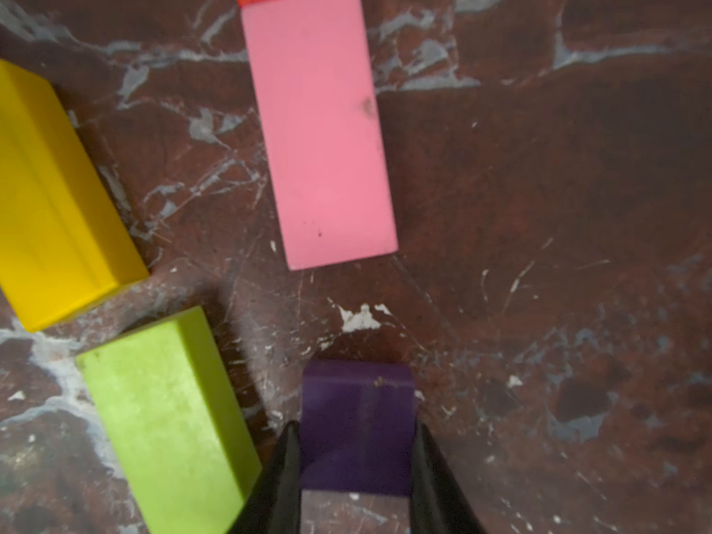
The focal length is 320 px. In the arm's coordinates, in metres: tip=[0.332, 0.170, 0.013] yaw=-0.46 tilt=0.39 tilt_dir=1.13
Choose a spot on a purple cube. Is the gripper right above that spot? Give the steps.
Purple cube: pixel (358, 419)
Spot straight below the gripper: (354, 434)
Gap right in the picture ≈ 0.001 m
Gap up in the picture ≈ 0.011 m
Picture right, in the arm's axes = (cos(yaw), sin(yaw)) = (cos(-0.46), sin(-0.46)) = (0.896, -0.444)
Picture up, in the arm's axes = (-sin(yaw), cos(yaw)) = (0.444, 0.896)
Move = gap right * picture right + gap up * picture up = 0.001 * (0.896, -0.444) + 0.011 * (0.444, 0.896) = (0.006, 0.009) m
Goal = tip + move = (0.332, 0.170) + (0.006, 0.009) = (0.338, 0.179) m
Distance to move = sqrt(0.006^2 + 0.009^2) = 0.011 m
Lined up (within 0.02 m)? 0.011 < 0.02, so yes
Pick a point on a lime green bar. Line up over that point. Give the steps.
Lime green bar: pixel (157, 375)
Spot straight below the gripper: (354, 434)
Gap right in the picture ≈ -0.053 m
Gap up in the picture ≈ 0.021 m
Picture right, in the arm's axes = (cos(yaw), sin(yaw)) = (cos(-0.46), sin(-0.46)) = (0.896, -0.444)
Picture up, in the arm's axes = (-sin(yaw), cos(yaw)) = (0.444, 0.896)
Move = gap right * picture right + gap up * picture up = -0.053 * (0.896, -0.444) + 0.021 * (0.444, 0.896) = (-0.038, 0.042) m
Goal = tip + move = (0.332, 0.170) + (-0.038, 0.042) = (0.294, 0.212) m
Distance to move = sqrt((-0.038)^2 + 0.042^2) = 0.057 m
Lined up already (within 0.02 m)? 0.057 >= 0.02, so no
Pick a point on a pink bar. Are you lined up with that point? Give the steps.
Pink bar: pixel (304, 31)
Spot straight below the gripper: (354, 434)
Gap right in the picture ≈ -0.012 m
Gap up in the picture ≈ 0.101 m
Picture right, in the arm's axes = (cos(yaw), sin(yaw)) = (cos(-0.46), sin(-0.46)) = (0.896, -0.444)
Picture up, in the arm's axes = (-sin(yaw), cos(yaw)) = (0.444, 0.896)
Move = gap right * picture right + gap up * picture up = -0.012 * (0.896, -0.444) + 0.101 * (0.444, 0.896) = (0.034, 0.096) m
Goal = tip + move = (0.332, 0.170) + (0.034, 0.096) = (0.366, 0.266) m
Distance to move = sqrt(0.034^2 + 0.096^2) = 0.102 m
Lined up (within 0.02 m)? 0.102 >= 0.02, so no
